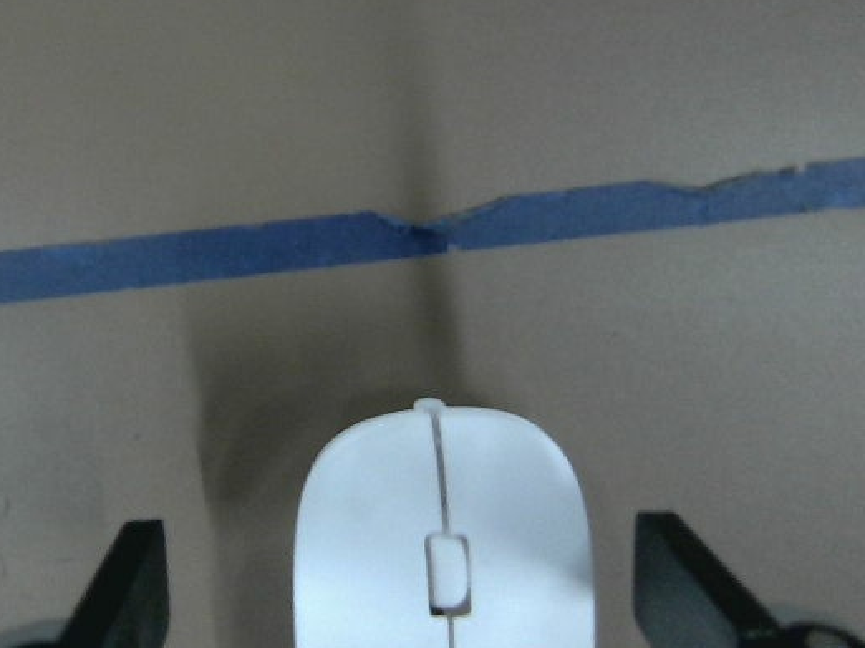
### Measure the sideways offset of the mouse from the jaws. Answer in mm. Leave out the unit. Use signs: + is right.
8

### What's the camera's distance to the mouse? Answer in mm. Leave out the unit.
142

